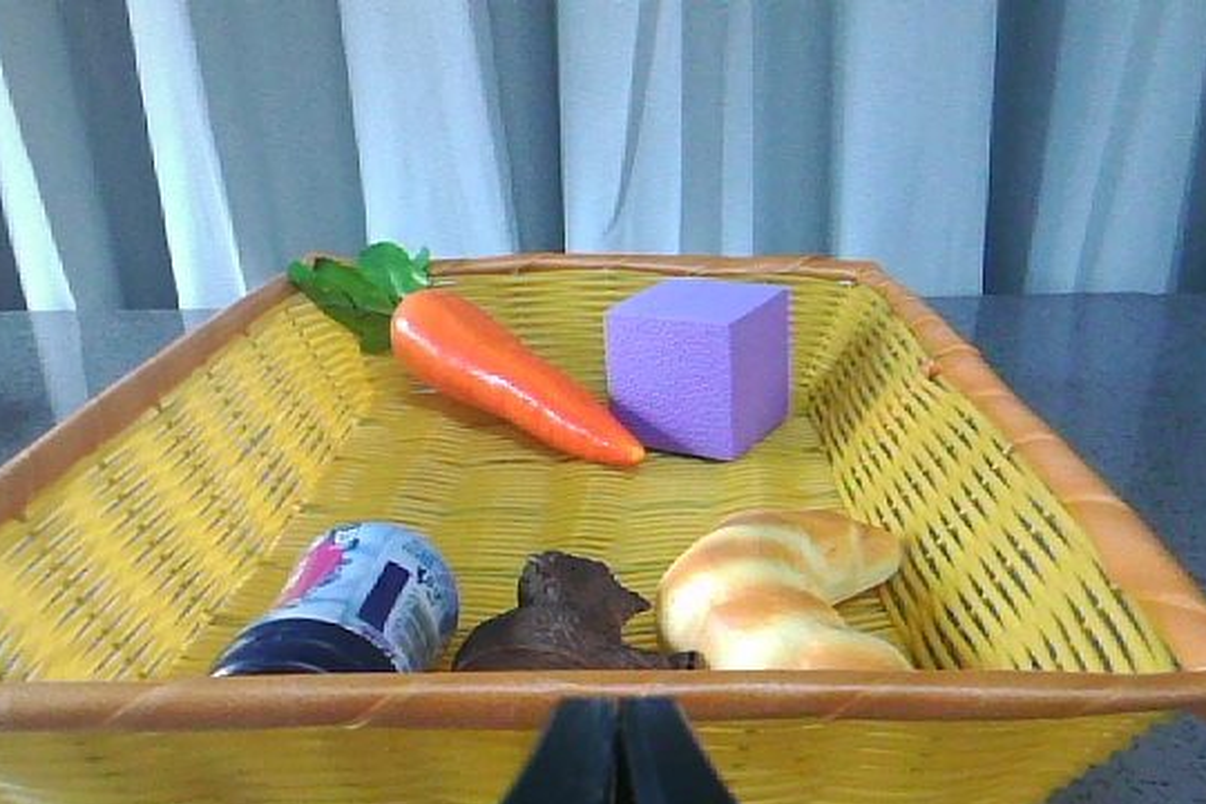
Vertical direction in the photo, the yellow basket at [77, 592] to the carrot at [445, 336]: up.
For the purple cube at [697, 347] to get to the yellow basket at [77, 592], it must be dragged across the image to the left.
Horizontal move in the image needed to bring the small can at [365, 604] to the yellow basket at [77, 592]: left.
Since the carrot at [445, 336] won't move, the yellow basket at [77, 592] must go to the right in the image to meet it.
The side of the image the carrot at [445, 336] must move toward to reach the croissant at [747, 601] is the right.
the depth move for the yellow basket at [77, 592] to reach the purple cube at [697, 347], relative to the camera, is farther
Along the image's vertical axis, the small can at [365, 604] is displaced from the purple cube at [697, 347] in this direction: down.
